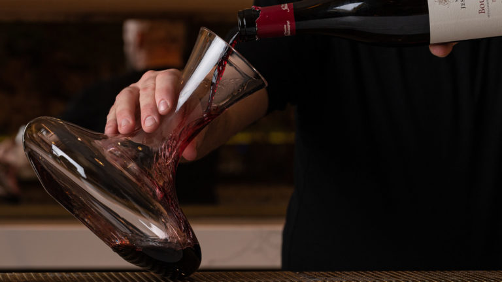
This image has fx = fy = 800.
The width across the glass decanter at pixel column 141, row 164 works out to 0.220 meters.
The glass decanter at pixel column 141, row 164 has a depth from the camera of 0.776 meters.
